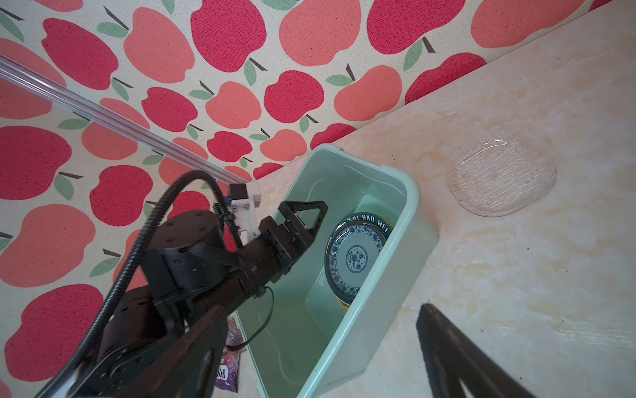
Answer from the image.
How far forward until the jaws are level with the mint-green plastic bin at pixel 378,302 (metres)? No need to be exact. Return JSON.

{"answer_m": 0.16}

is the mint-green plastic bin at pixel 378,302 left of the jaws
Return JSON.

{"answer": false}

